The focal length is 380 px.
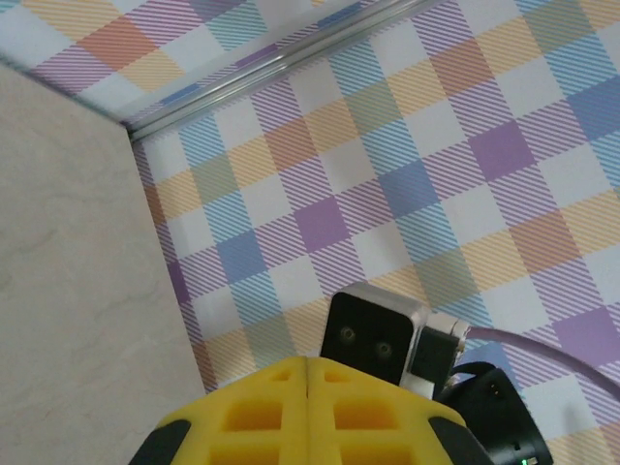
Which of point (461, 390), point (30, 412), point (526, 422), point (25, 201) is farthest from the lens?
point (25, 201)

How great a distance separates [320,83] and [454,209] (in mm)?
363

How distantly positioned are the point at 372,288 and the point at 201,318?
651 millimetres

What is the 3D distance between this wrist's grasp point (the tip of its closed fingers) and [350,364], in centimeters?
9.6

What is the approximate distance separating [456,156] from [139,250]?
0.595 metres

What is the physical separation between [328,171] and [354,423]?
0.697 meters

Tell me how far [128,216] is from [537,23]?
81.6 centimetres

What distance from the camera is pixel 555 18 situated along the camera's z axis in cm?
68.3

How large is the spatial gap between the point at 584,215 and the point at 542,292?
0.492 feet

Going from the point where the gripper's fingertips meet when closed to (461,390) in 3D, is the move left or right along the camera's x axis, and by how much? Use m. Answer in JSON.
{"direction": "right", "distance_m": 0.097}

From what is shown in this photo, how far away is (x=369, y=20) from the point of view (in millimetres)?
730

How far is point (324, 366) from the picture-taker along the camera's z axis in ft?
0.273

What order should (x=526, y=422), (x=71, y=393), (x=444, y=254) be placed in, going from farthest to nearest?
(x=444, y=254)
(x=71, y=393)
(x=526, y=422)

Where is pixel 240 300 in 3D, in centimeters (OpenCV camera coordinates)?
(-12.8, 13.4, 76.3)

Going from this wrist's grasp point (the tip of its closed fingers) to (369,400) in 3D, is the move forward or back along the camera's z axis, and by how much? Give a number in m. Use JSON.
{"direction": "back", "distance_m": 0.023}

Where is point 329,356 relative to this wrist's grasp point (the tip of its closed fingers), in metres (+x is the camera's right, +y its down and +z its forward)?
(0.012, 0.025, 0.094)

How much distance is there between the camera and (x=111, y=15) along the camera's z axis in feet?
1.779

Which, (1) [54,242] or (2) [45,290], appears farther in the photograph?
(1) [54,242]

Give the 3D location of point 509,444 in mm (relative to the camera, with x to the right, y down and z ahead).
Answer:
(112, 115, 205)

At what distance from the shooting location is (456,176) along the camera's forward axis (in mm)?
698

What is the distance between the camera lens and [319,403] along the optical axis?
0.068 metres

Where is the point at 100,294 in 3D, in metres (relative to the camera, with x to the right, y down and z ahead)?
(-0.286, 0.084, 0.529)

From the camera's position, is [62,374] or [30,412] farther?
[62,374]

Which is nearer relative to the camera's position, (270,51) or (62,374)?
(62,374)

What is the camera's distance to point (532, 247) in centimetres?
66.0

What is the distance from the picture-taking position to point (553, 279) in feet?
2.128

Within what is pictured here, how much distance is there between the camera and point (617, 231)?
0.633 meters
